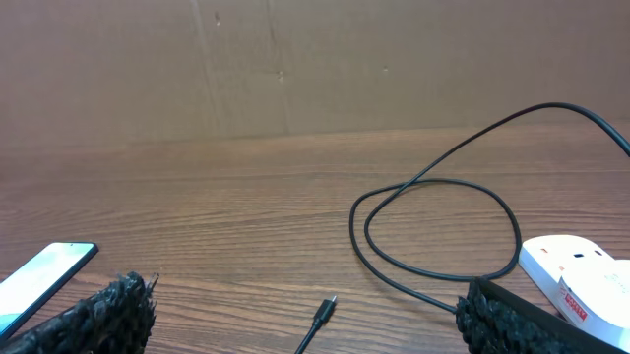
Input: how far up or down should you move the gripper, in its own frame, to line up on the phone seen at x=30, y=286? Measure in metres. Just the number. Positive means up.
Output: -0.187
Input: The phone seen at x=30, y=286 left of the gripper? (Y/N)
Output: Y.
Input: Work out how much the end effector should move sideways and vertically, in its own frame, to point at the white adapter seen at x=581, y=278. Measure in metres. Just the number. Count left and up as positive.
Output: (-0.203, -0.099)
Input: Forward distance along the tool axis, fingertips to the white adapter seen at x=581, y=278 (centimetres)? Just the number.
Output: 11.5
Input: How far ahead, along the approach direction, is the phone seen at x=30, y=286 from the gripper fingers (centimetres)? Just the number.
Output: 19.4
